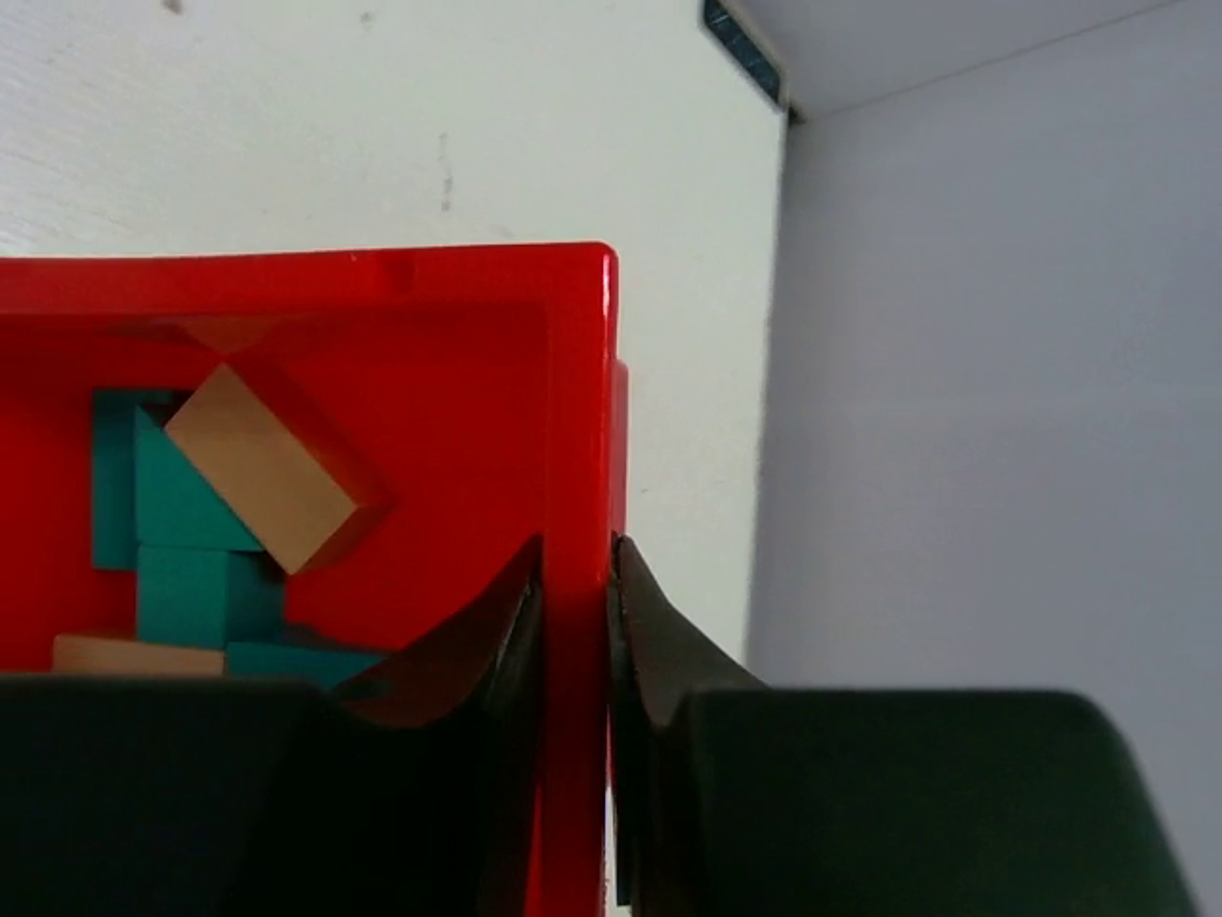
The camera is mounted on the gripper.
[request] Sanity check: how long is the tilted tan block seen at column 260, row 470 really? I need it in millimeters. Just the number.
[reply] 49
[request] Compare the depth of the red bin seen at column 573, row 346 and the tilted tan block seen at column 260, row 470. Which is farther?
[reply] tilted tan block
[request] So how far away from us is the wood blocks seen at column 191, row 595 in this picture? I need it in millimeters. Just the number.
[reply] 179
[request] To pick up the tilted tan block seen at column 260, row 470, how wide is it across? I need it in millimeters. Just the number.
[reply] 23
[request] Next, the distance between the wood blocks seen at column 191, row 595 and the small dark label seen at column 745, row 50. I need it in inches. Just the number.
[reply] 19.8
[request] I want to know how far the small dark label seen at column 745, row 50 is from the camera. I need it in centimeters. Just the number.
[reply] 51.4
